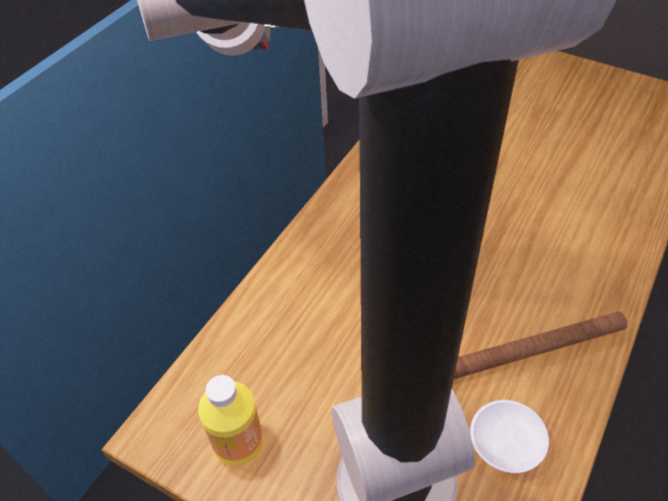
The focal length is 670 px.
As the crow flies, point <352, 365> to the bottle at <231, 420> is 0.20 metres.
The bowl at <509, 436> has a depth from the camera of 0.78 metres.
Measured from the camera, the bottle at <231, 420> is 0.71 metres away.
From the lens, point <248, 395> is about 0.73 metres away.
